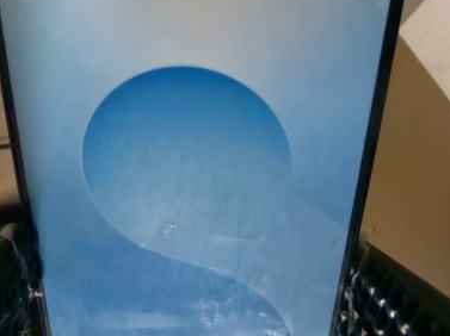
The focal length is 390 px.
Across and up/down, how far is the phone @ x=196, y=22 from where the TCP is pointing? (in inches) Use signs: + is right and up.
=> (0.1, 2.2)
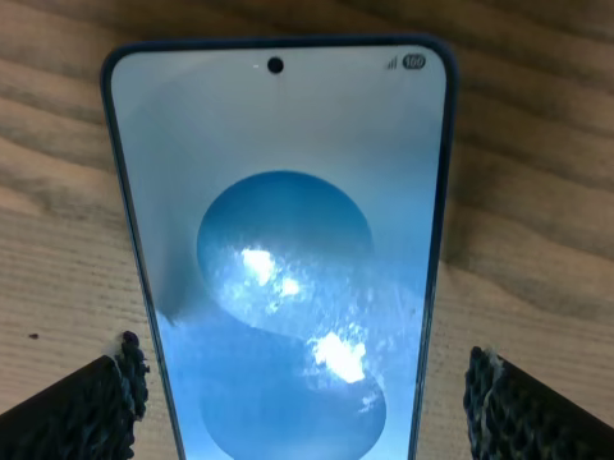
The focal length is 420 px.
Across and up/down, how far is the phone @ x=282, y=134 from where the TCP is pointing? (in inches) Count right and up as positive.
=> (-0.2, 2.0)
